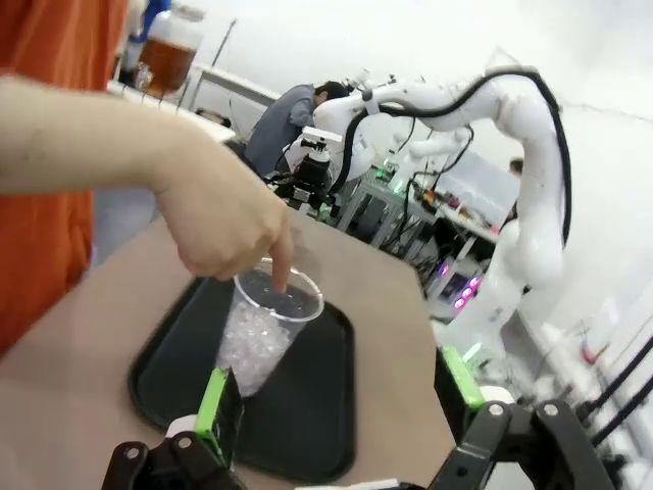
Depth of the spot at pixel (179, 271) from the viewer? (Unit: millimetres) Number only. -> 528
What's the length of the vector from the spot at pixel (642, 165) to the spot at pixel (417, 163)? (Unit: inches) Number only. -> 80.1
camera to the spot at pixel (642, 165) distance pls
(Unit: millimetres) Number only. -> 2267
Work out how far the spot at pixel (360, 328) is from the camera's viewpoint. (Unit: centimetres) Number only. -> 63.8
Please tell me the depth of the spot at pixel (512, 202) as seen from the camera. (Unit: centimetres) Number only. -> 224.8
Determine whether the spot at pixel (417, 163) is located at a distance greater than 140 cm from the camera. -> yes
